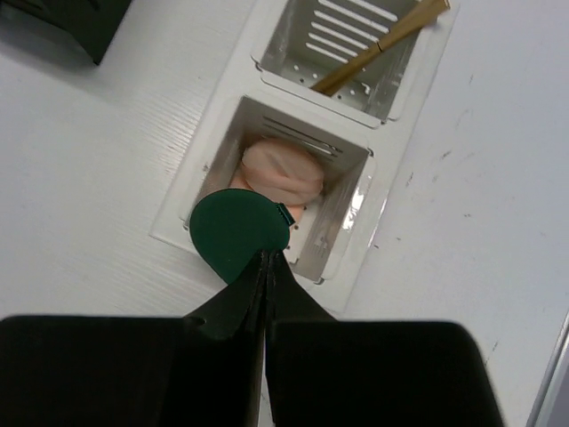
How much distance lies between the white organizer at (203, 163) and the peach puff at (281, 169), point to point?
70 millimetres

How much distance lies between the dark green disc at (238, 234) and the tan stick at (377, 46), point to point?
143 millimetres

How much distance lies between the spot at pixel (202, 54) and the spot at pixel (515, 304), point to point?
369 millimetres

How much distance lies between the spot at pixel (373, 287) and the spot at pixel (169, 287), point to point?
179 millimetres

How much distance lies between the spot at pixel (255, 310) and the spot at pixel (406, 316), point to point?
262 millimetres

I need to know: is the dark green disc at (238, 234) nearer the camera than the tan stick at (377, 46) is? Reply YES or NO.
YES

